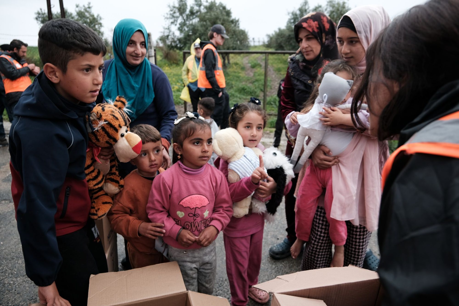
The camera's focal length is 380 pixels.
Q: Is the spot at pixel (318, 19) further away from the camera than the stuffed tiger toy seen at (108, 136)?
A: Yes.
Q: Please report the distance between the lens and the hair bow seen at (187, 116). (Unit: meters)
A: 1.59 m.
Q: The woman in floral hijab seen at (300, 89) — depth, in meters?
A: 1.99 m.
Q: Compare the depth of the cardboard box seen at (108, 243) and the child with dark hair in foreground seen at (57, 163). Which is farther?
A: The cardboard box.
